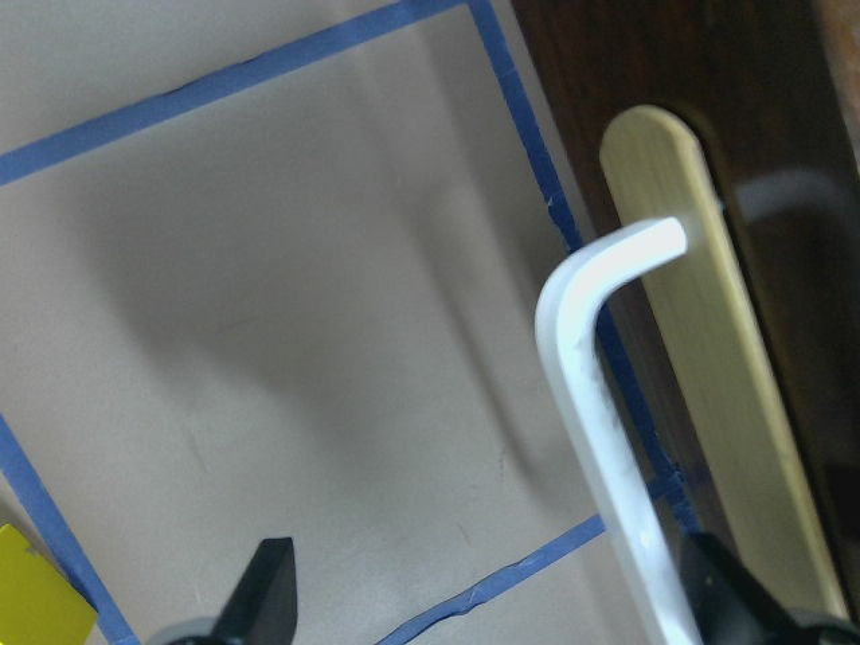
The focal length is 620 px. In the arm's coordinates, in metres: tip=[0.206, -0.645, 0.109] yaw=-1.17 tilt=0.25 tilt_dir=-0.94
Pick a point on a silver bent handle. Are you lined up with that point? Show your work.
Silver bent handle: pixel (605, 265)
Spot straight below the gripper: (403, 445)
Gap right in the image ≈ 0.021 m
Gap up in the image ≈ 0.072 m
Image right, in the arm's axes = (cos(yaw), sin(yaw)) = (cos(-1.17), sin(-1.17)) = (0.390, -0.921)
Image up, in the arm's axes = (-sin(yaw), cos(yaw)) = (0.921, 0.390)
Move = gap right · image right + gap up · image up = 0.021 · (0.390, -0.921) + 0.072 · (0.921, 0.390) = (0.075, 0.009) m
Goal = tip + move = (0.206, -0.645) + (0.075, 0.009) = (0.281, -0.636) m
Length of the move = √(0.075² + 0.009²) = 0.076 m
Lined up (within 0.02 m)? 0.076 ≥ 0.02, so no
